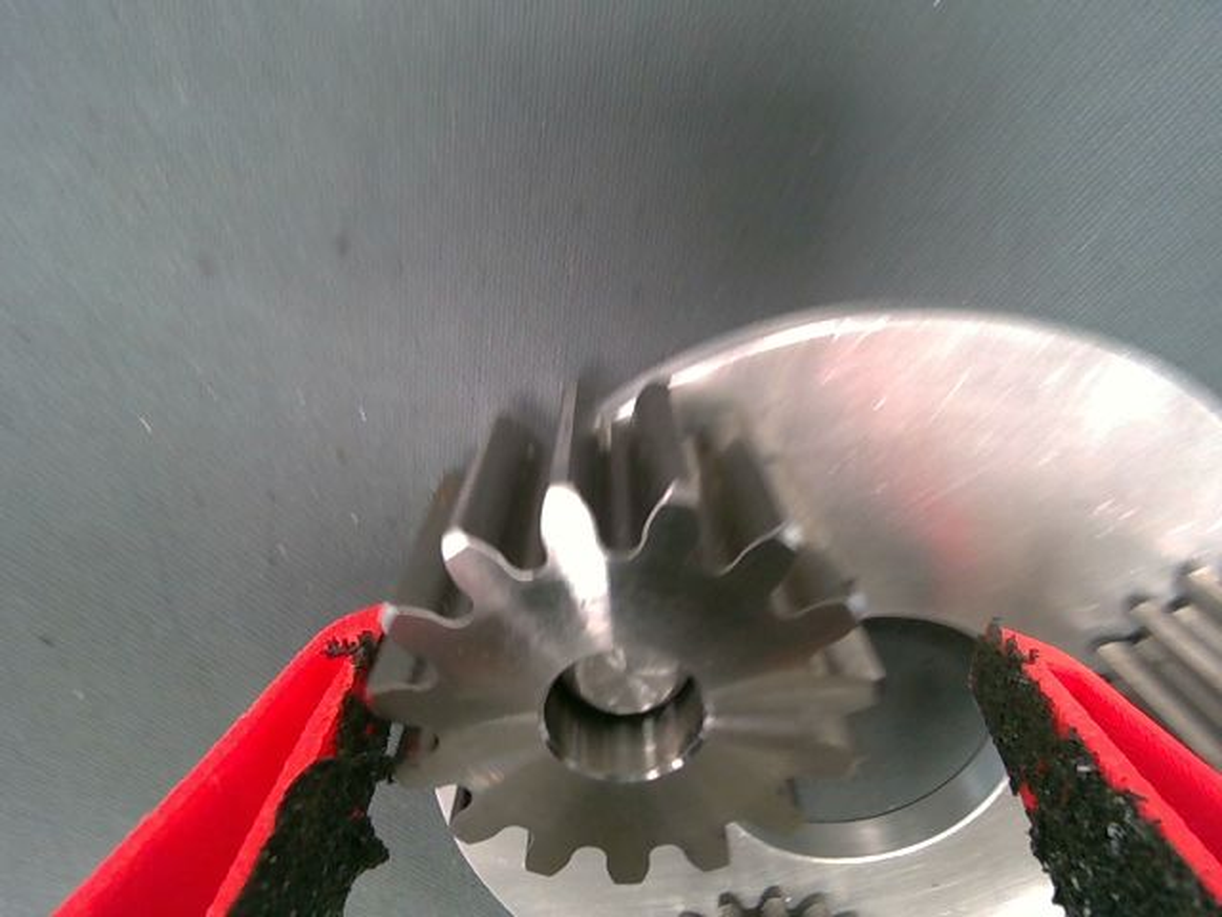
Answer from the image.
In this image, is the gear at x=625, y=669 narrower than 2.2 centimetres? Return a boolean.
False
